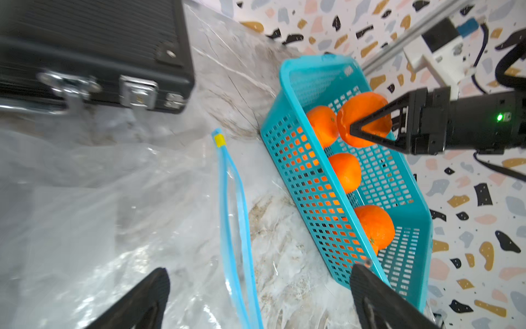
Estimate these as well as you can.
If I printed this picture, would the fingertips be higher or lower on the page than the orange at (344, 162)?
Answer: lower
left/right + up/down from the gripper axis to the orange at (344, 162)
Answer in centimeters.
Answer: 14.4 cm right, 4.2 cm down
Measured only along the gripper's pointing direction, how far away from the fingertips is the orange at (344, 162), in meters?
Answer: 0.224 m
